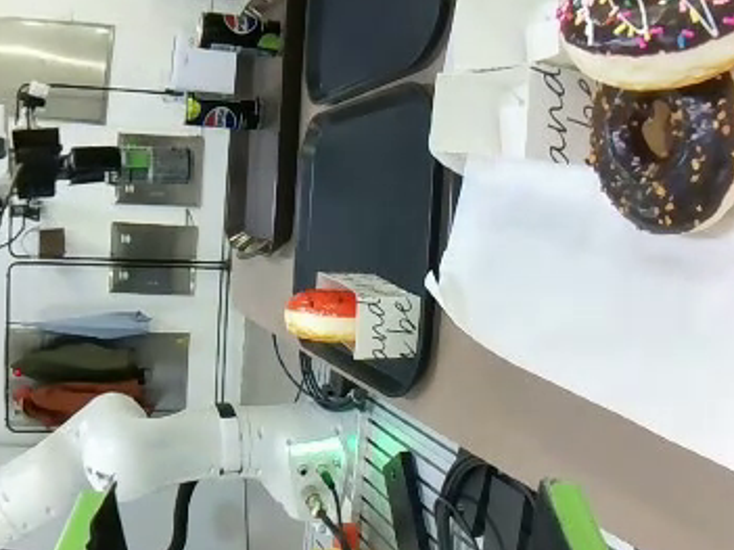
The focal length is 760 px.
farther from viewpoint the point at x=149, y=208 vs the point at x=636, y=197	point at x=149, y=208
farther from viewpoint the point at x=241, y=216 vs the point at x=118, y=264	point at x=118, y=264
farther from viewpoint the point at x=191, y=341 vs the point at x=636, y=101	point at x=191, y=341
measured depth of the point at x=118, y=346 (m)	2.96
